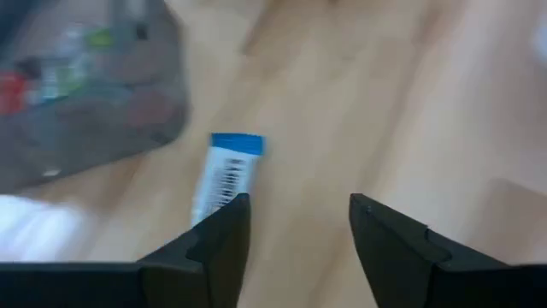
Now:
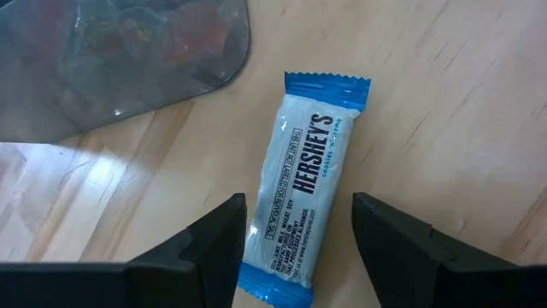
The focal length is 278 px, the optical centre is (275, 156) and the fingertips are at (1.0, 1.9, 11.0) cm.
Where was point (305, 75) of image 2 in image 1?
[224, 134]
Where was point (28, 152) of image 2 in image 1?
out of view
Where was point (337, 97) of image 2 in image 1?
[244, 147]
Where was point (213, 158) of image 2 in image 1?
[158, 199]
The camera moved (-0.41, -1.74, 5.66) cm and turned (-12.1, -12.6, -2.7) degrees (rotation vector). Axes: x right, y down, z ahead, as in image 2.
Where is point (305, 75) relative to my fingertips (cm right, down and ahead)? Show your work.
Match in image 1: (224, 134)
Lens distortion: small, but the point shifts too little to triangulate reliably
Estimated depth ≈ 10.0 cm
Right of the camera = (x - centre x) · depth / focal length = (305 - 275) · 10.0 / 278 = 1.1 cm
Down from the camera = (y - centre y) · depth / focal length = (75 - 156) · 10.0 / 278 = -2.9 cm
Offset = (right, down, depth) - fingertips = (1.1, -2.9, 10.0) - (1.0, 1.9, 11.0) = (0.1, -4.8, -1.0) cm
Is that point where the fingertips would close? no
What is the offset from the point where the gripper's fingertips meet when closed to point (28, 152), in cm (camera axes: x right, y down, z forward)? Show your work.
Match in image 1: out of view, so can't triangulate
Estimated depth ≈ 18.4 cm
Right of the camera ≈ -16.6 cm
Down from the camera ≈ -0.3 cm
Offset = (right, down, depth) - fingertips = (-16.6, -0.3, 18.4) - (1.0, 1.9, 11.0) = (-17.6, -2.2, 7.4) cm
Is that point where the fingertips would close? no
